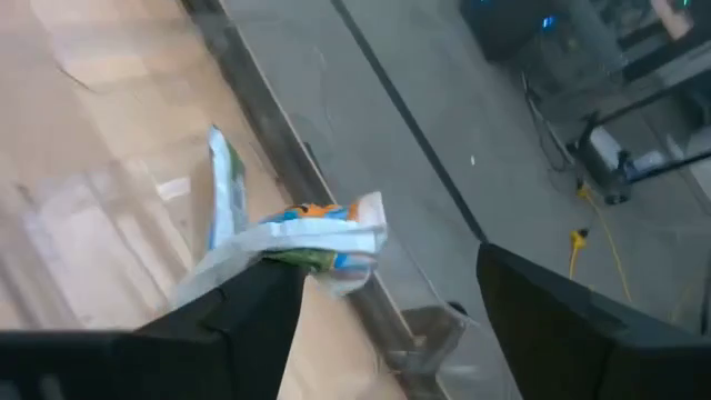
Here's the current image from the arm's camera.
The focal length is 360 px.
(1) please estimate depth for the spot at pixel (41, 349)
In centimetres, please.
Solution: 3
(2) Find the distance between the spot at pixel (570, 228) and the camera. In centimetres, please.
Solution: 259
(3) Taking depth into account, what's the distance between the spot at pixel (570, 228) and the spot at pixel (41, 349) in centimetres?
Solution: 302
(4) Along the camera's viewing axis, how much farther is the spot at pixel (679, 90) than the spot at pixel (436, 71) in centimetres?
Solution: 44
(5) Compare the depth of the spot at pixel (212, 81) and the spot at pixel (350, 19); which is closer to the camera?
Solution: spot at pixel (212, 81)
(6) distance camera the spot at pixel (608, 151)
In centimetres, please.
Solution: 306
(7) Distance of the spot at pixel (350, 19) relative to the spot at pixel (436, 71) in centimetres?
Solution: 62
